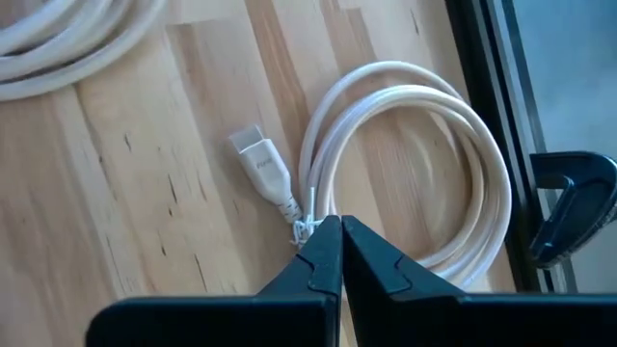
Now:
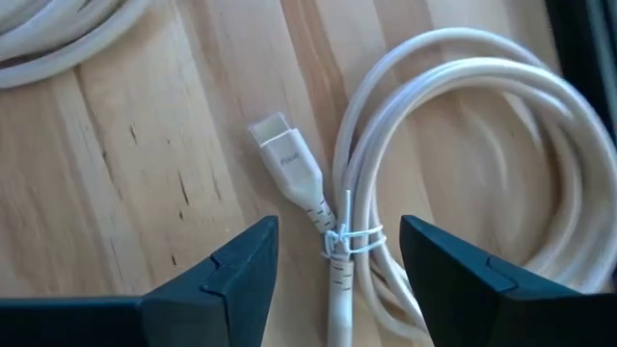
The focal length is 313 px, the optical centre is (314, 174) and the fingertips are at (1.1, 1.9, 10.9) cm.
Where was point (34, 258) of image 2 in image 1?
[34, 255]
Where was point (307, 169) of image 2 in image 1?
[278, 171]
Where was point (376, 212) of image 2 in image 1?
[334, 204]
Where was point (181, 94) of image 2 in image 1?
[170, 107]
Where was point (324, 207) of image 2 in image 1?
[292, 202]
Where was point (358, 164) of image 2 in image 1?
[319, 167]
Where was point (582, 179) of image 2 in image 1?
[485, 181]
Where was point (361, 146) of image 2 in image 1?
[321, 153]
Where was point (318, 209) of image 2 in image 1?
[287, 204]
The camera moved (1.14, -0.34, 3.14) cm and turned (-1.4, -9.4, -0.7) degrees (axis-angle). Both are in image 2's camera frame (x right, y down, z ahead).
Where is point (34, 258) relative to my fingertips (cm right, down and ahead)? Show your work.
Same point in image 1: (34, 255)
Lens distortion: small
With the camera's turn undone = (34, 255) rotated by (1.4, 9.4, 0.7) degrees = (116, 235)
Parallax in x = 116 − 34 = 82 px
Pixels from centre = 116 − 314 = -198 px
Depth = (focal length × move right − pixels from centre × move ahead) ÷ parallax = (313 × 1.14 − (-198) × 3.14) ÷ 82 = (356.82 − (-621.72)) ÷ 82 = 978.54 ÷ 82 = 11.9 cm
Right of the camera ≈ -10.8 cm
Down from the camera ≈ 3.3 cm
Offset = (right, down, depth) − fingertips = (-10.8, 3.3, 11.9) − (1.1, 1.9, 10.9) = (-11.9, 1.4, 1.0) cm
Would the fingertips close on that exact spot? no
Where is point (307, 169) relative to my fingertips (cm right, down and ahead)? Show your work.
Same point in image 1: (278, 171)
Lens distortion: small
With the camera's turn undone = (278, 171) rotated by (1.4, 9.4, 0.7) degrees = (330, 163)
Parallax in x = 330 − 307 = 23 px
Pixels from centre = 330 − 314 = 16 px
Depth = (focal length × move right − pixels from centre × move ahead) ÷ parallax = (313 × 1.14 − 16 × 3.14) ÷ 23 = (356.82 − 50.24) ÷ 23 = 306.58 ÷ 23 = 13.3 cm
Right of the camera = (x − centre x) × depth ÷ focal length = (307 − 314) × 13.3 ÷ 313 = -0.3 cm
Down from the camera = (y − centre y) × depth ÷ focal length = (169 − 174) × 13.3 ÷ 313 = -0.2 cm
Offset = (right, down, depth) − fingertips = (-0.3, -0.2, 13.3) − (1.1, 1.9, 10.9) = (-1.4, -2.1, 2.4) cm
Would the fingertips close on that exact spot? no
